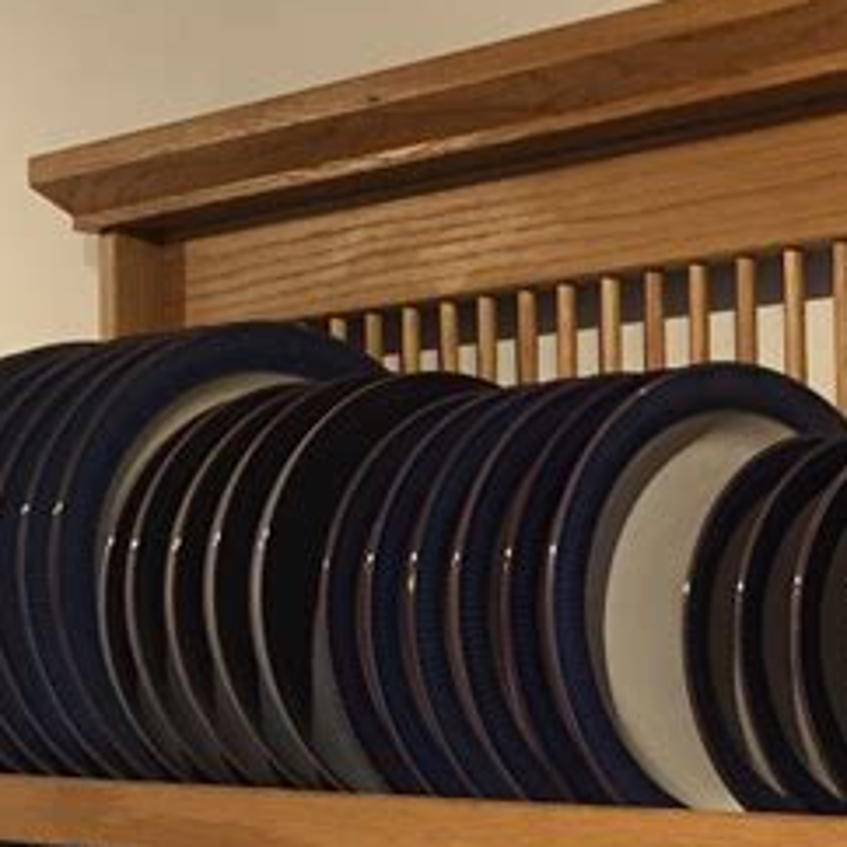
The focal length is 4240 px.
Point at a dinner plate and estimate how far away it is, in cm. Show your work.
Position in the image: (113, 474)
Endpoints: (50, 666), (225, 327)
Span in pixels = sqrt((225 - 50)^2 + (666 - 327)^2) = 382 px
Real span: about 22.5 cm
Depth = focal length * real span / span in pixels = 4240 * 22.5 / 382 = 249.7 cm
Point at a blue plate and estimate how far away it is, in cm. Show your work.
Position in the image: (596, 568)
Endpoints: (607, 792), (701, 365)
Span in pixels = sqrt((701 - 607)^2 + (792 - 365)^2) = 437 px
Real span: about 23.0 cm
Depth = focal length * real span / span in pixels = 4240 * 23.0 / 437 = 223.2 cm
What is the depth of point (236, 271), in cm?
276.0
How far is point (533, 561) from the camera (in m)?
2.230
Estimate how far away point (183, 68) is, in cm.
294.2
